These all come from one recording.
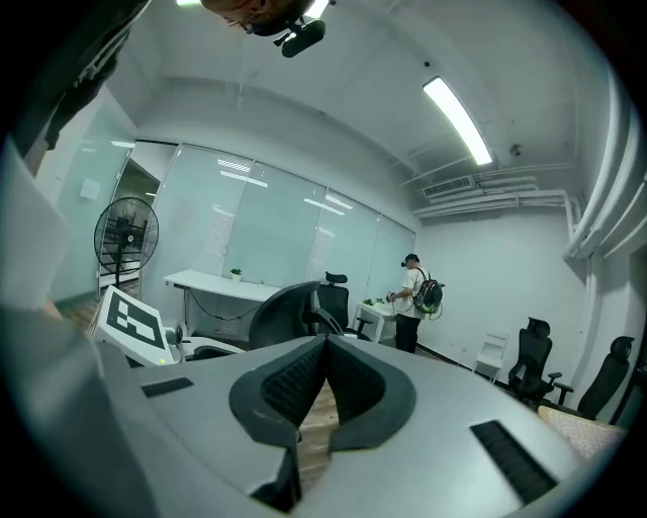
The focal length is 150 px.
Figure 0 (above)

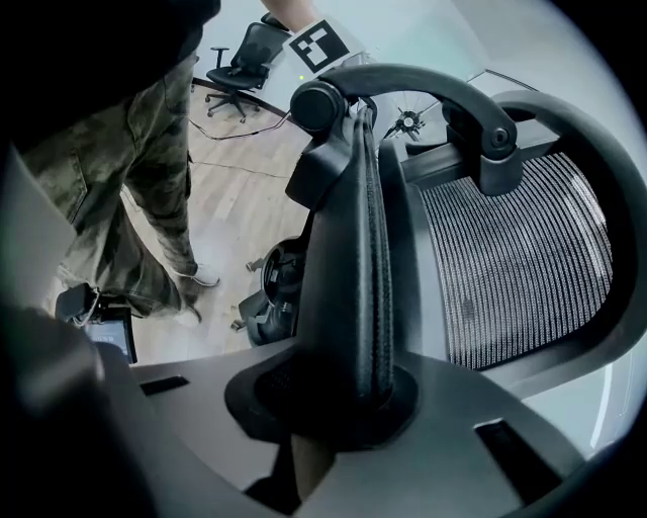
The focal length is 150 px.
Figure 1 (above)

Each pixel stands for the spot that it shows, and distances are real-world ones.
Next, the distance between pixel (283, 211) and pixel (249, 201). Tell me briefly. Just about 28 centimetres.
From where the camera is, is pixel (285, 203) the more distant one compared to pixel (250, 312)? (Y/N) Y
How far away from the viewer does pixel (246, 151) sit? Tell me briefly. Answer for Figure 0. The camera is 159 centimetres from pixel (246, 151).
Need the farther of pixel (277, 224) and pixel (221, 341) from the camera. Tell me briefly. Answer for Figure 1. Pixel (277, 224) is farther.
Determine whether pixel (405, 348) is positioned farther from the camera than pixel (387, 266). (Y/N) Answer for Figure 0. N
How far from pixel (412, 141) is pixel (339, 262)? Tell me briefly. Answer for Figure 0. About 215 centimetres, straight-line.
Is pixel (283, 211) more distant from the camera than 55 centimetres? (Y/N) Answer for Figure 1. Y
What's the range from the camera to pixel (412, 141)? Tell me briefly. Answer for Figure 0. About 175 centimetres from the camera.
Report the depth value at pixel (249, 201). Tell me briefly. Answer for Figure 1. About 107 centimetres from the camera.
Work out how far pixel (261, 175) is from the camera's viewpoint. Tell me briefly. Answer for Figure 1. 118 centimetres.
